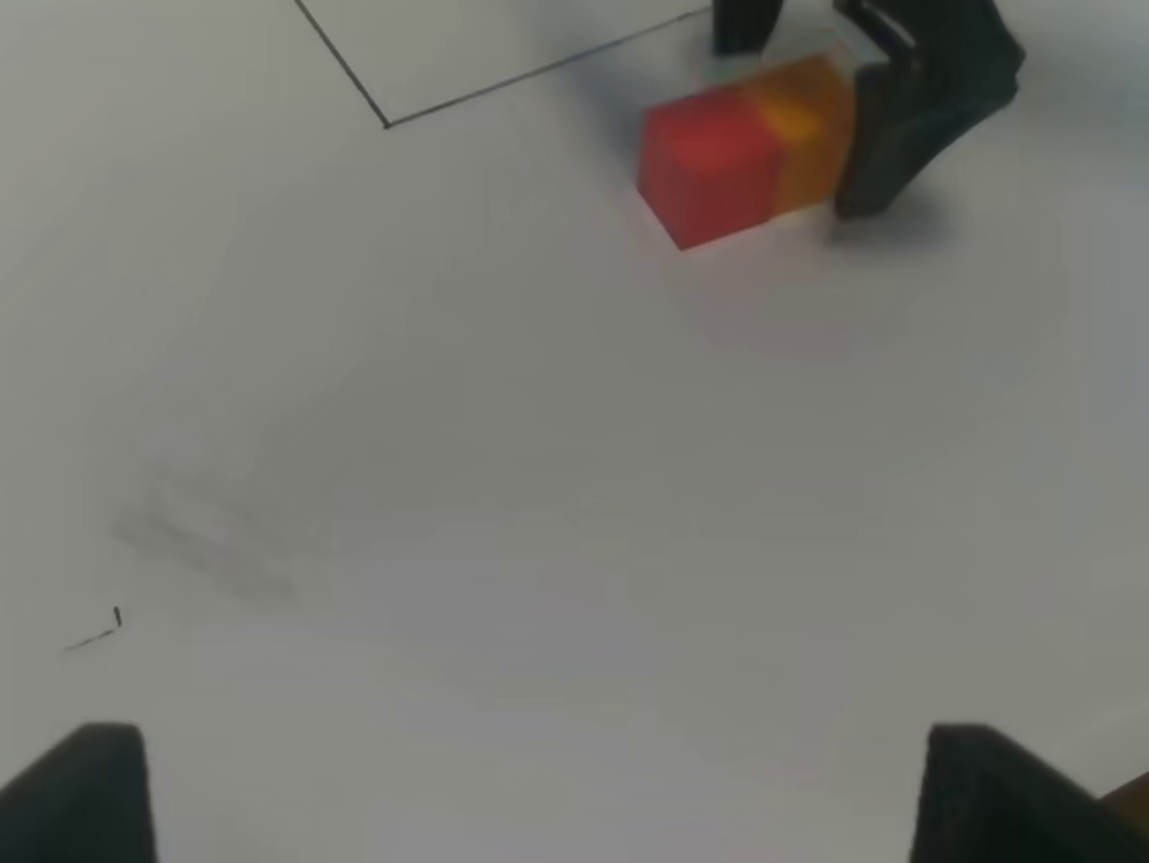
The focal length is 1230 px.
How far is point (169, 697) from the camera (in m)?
0.374
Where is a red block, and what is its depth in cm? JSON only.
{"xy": [712, 155], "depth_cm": 45.1}
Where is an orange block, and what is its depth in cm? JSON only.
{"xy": [804, 100], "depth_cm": 45.9}
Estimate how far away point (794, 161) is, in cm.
45.6
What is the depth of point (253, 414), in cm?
43.6
